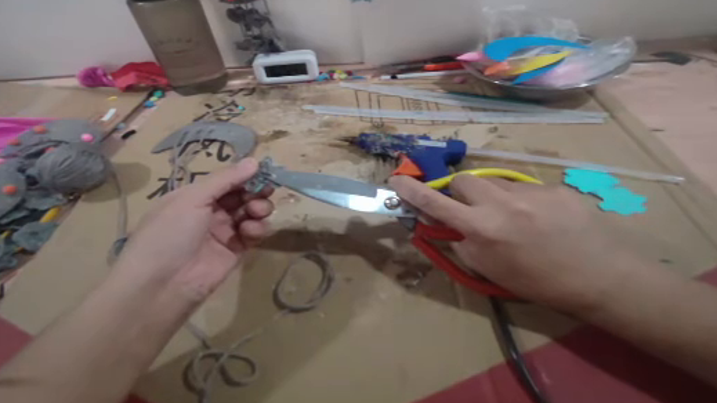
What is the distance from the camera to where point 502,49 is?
0.466 m

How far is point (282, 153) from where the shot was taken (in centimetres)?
44.4

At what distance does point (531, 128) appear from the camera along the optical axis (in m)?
0.459

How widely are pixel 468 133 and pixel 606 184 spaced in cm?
13.0

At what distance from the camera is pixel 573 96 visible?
48.8 cm

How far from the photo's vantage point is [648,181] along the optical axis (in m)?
0.408

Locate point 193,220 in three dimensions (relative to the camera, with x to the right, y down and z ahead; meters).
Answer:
(-0.100, 0.015, 0.268)

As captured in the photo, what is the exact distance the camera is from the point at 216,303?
1.102ft

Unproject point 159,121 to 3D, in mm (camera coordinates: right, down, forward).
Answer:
(-246, -125, 504)

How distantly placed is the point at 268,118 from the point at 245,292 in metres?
0.256

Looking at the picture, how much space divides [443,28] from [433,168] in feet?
0.873

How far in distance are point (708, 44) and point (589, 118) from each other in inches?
11.37

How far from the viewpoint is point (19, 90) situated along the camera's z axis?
56.9 centimetres

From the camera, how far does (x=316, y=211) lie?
0.391m

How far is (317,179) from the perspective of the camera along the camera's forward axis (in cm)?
30.9

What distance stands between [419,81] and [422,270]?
1.045 ft

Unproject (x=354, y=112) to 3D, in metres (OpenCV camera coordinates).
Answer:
(-0.003, -0.134, 0.493)
